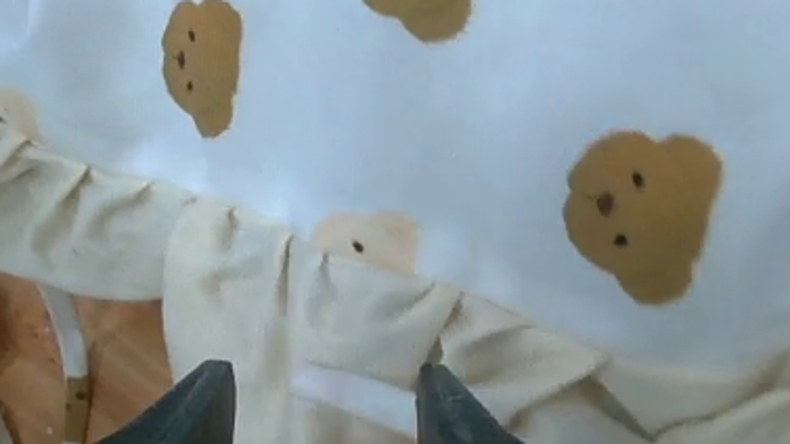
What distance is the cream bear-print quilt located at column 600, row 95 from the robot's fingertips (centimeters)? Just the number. 8.7
